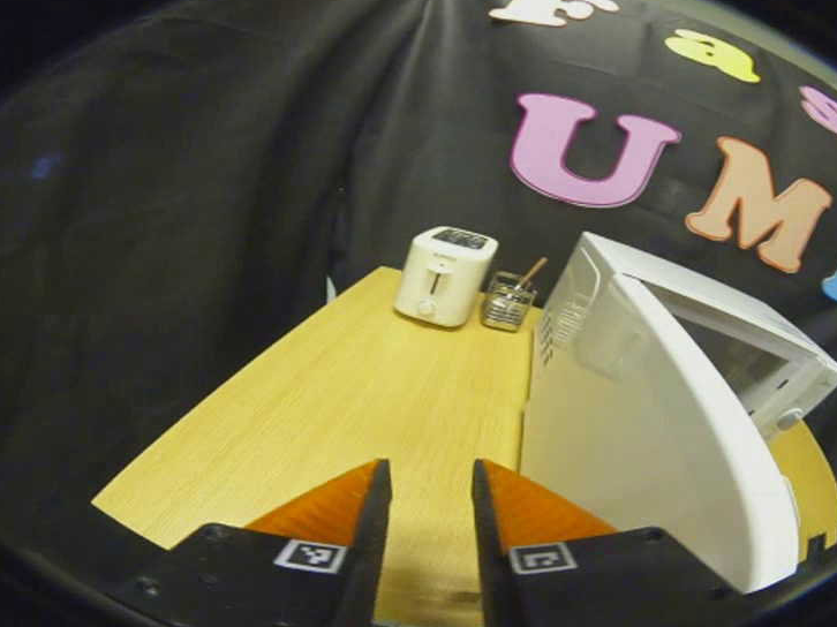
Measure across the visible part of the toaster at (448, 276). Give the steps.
Actual span ≈ 12.8 cm
Opposite edges: (404, 262), (480, 287)
Apparent span = √((480 − 404)² + (287 − 262)²) = 80 px
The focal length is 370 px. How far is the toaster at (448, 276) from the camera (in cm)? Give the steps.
Depth = focal length × actual span / apparent span = 370 × 12.8 / 80 = 59.2 cm
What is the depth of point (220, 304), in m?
0.533
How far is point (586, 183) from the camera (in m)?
0.629
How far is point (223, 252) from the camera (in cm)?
48.8
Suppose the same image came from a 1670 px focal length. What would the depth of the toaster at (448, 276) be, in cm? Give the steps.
Depth = focal length × actual span / apparent span = 1670 × 12.8 / 80 = 267.2 cm
